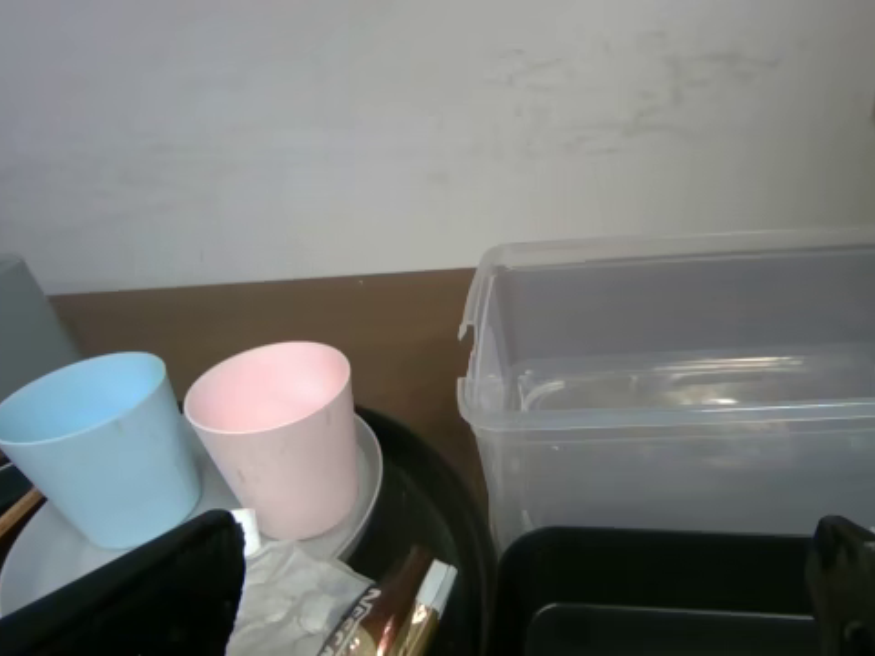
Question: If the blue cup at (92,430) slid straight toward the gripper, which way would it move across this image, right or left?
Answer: Right.

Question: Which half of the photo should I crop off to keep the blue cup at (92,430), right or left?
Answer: Right.

